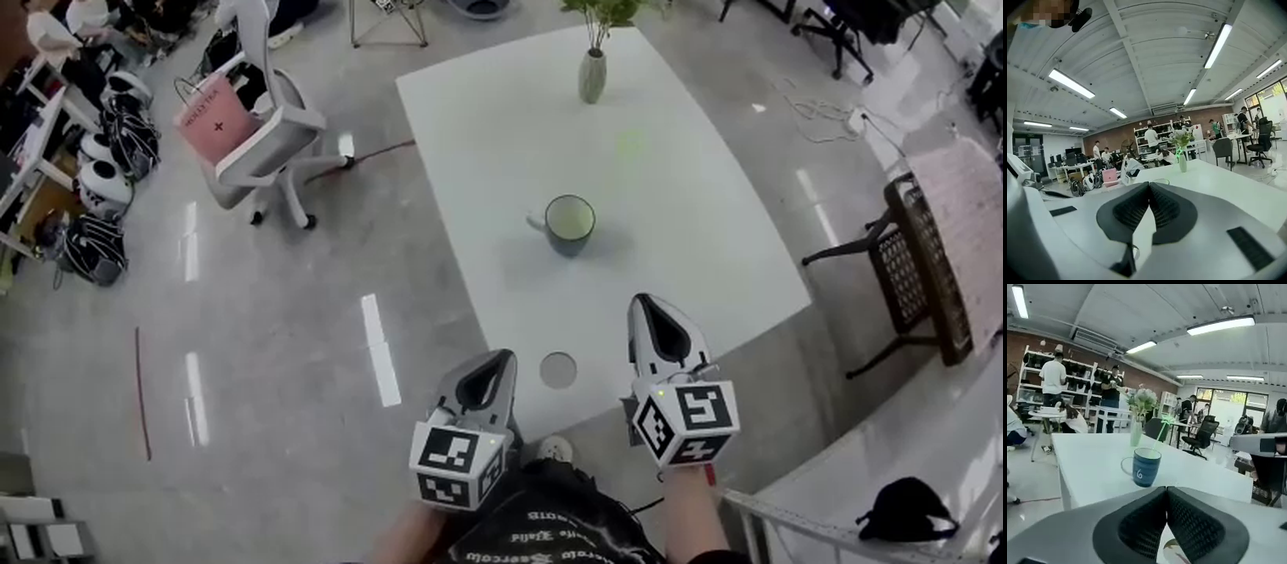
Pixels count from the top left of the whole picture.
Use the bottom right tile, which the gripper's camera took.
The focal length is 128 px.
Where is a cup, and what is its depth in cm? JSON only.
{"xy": [1145, 466], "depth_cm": 37.2}
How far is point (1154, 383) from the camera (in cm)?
643.6
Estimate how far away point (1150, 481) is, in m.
0.39
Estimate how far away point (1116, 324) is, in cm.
313.7
